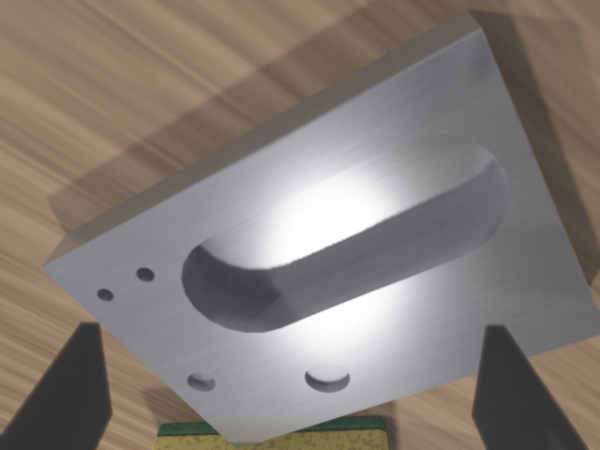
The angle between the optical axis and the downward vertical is 35 degrees.
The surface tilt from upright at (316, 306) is 0 degrees.
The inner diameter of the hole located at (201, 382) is 0.01 m.
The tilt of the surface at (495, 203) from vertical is 0 degrees.
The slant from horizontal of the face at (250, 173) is 0 degrees.
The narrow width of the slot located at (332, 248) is 0.04 m.
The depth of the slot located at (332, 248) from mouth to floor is 0.02 m.
